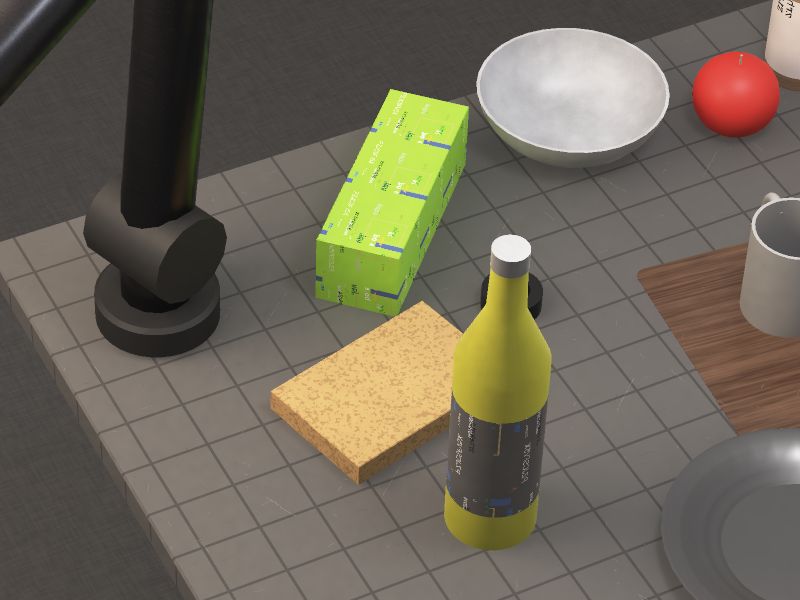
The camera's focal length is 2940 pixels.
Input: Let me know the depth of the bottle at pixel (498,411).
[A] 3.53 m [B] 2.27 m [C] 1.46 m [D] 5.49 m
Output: B
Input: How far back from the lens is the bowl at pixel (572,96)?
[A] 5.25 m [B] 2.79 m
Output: B
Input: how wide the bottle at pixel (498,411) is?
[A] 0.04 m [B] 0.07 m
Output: B
